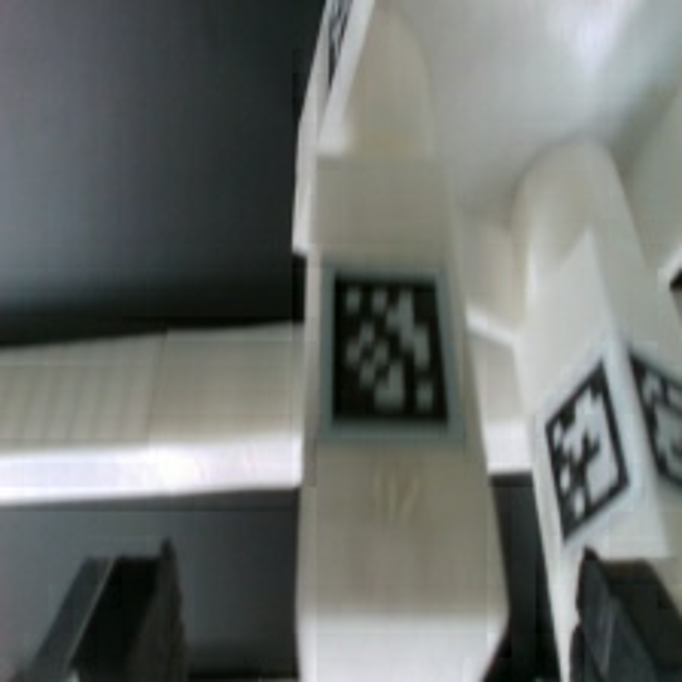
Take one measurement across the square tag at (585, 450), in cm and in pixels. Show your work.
Real size: about 1.6 cm
Edge pixels: (553, 457), (618, 443)
Size in the image = sqrt((618 - 553)^2 + (457 - 443)^2) = 66 px
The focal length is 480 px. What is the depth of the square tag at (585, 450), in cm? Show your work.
Depth = focal length * real size / size in the image = 480 * 1.6 / 66 = 11.6 cm
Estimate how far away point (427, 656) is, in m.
0.073
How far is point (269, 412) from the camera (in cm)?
17.5
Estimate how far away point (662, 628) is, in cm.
7.0
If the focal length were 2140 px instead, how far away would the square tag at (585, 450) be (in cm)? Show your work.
Depth = focal length * real size / size in the image = 2140 * 1.6 / 66 = 51.9 cm
